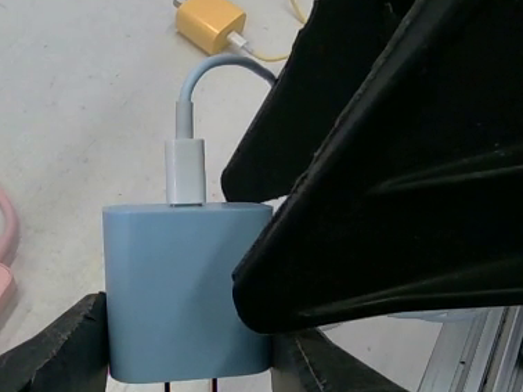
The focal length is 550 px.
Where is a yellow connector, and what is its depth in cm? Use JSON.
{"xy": [208, 17], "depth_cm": 43.8}
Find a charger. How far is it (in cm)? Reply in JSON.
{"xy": [173, 252], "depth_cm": 12.7}
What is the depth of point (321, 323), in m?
0.10
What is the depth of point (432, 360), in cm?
37.5
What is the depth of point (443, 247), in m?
0.09
